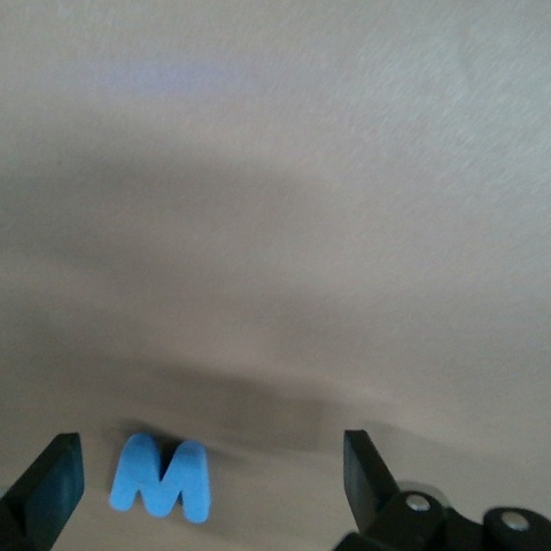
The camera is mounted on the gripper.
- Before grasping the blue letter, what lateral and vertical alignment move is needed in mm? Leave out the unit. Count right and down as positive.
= -10, 14
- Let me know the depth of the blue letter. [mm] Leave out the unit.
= 160
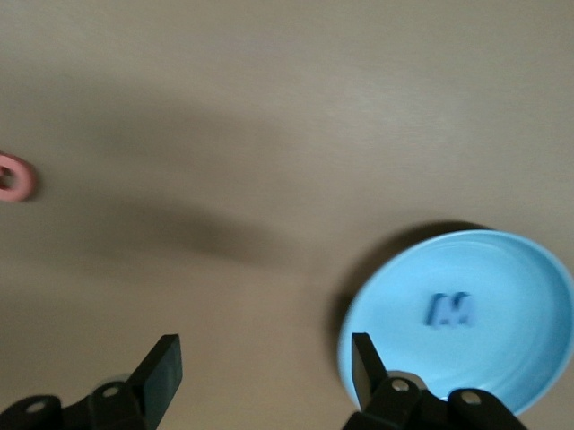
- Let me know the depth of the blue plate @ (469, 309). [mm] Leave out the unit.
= 288
